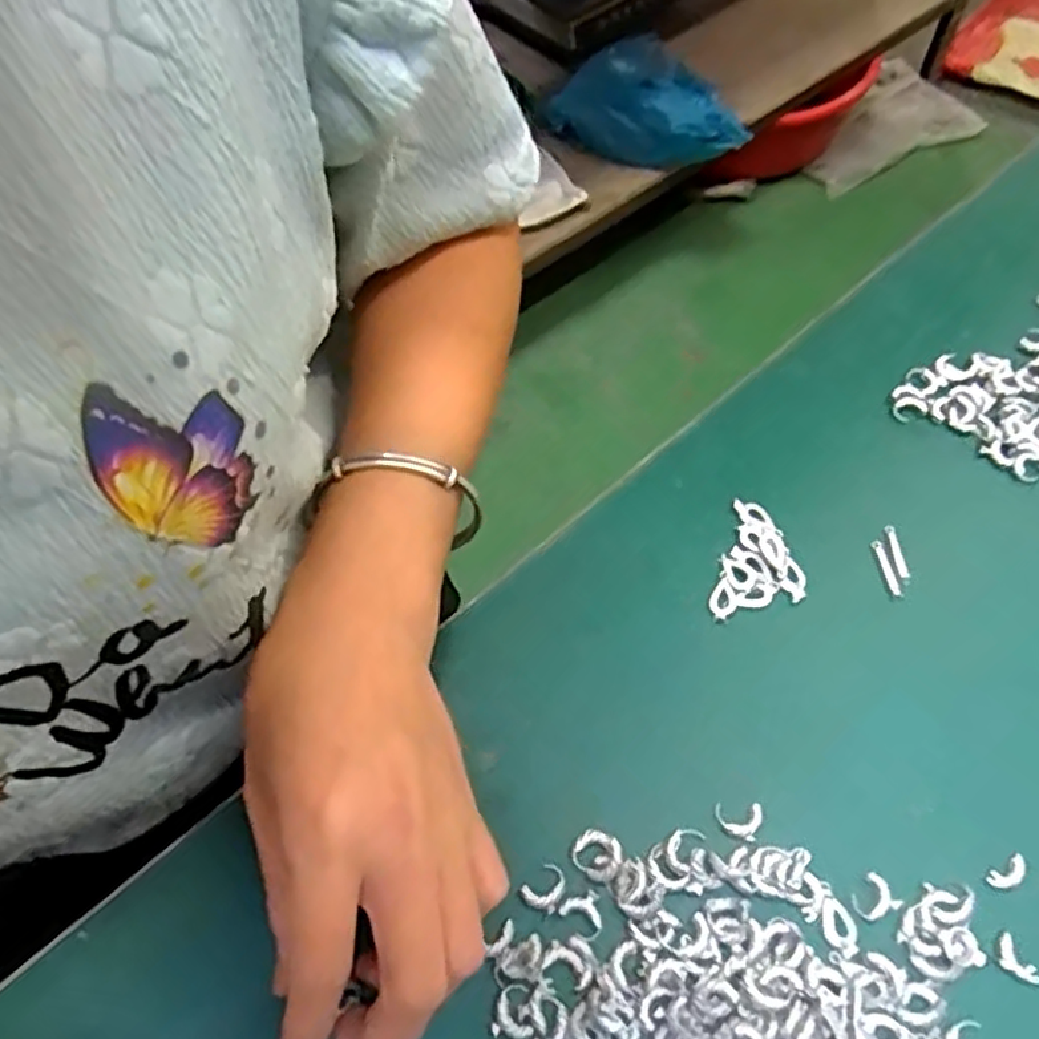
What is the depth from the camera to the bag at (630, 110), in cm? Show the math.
Opposite edges: (589, 57), (706, 161)
Physical size parallel to the image plane: about 22.7 cm
Apparent size = sqrt((706 - 589)^2 + (161 - 57)^2) = 157 px
Focal length: about 840 px
Distance = focal length * physical size / apparent size = 840 * 22.7 / 157 = 121.5 cm
